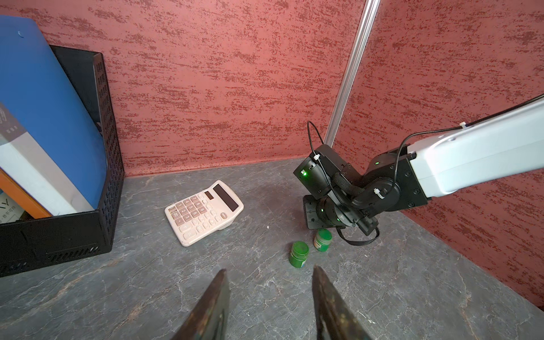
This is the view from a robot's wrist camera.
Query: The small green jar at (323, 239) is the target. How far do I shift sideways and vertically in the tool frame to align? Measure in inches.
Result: Move 4.5 in to the right and 8.9 in down.
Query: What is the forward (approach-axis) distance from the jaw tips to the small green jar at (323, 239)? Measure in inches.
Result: 9.5 in more.
